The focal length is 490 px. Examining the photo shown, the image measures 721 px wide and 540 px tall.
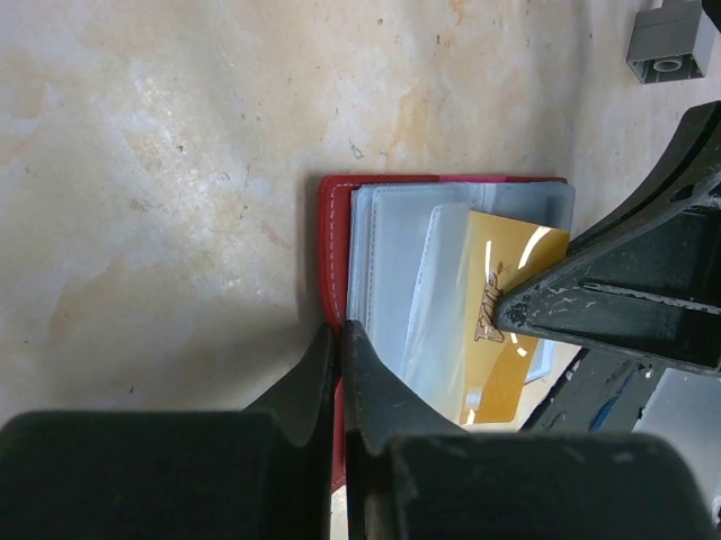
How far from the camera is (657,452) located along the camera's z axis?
33 millimetres

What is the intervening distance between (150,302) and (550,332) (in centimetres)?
14.9

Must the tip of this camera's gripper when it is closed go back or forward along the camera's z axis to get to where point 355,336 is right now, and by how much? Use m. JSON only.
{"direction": "back", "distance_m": 0.023}

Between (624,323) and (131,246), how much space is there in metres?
0.179

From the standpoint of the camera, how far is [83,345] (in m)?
0.105

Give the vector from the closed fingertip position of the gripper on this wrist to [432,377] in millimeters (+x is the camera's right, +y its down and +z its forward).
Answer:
(32, 21, 34)

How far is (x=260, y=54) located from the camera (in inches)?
4.85

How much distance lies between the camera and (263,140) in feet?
0.420

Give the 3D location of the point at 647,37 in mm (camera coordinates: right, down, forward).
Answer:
(158, -129, 272)

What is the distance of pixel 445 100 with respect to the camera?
0.176 m

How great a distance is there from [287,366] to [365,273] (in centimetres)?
3.7

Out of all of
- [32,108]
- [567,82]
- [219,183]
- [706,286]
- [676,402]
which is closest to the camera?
[32,108]

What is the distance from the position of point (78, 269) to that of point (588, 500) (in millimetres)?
104

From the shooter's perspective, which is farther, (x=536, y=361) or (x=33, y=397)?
(x=536, y=361)

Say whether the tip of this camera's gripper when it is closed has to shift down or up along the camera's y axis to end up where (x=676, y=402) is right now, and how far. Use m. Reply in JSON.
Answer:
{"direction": "down", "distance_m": 0.107}

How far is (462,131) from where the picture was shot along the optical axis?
0.610 feet

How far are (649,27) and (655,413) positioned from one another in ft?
1.028

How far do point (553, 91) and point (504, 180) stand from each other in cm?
6.0

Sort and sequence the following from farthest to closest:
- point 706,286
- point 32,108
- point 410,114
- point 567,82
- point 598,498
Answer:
1. point 567,82
2. point 706,286
3. point 410,114
4. point 32,108
5. point 598,498

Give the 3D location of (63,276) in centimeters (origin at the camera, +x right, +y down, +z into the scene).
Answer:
(-6.3, 0.1, 10.0)

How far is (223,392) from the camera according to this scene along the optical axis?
5.19 inches

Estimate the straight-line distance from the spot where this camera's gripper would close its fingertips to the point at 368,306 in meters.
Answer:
0.013

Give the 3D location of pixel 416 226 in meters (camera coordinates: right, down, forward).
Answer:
(0.018, -0.015, 0.164)

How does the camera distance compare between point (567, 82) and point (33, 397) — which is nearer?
point (33, 397)

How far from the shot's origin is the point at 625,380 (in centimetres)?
35.1

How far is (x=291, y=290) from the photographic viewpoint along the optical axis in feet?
0.467
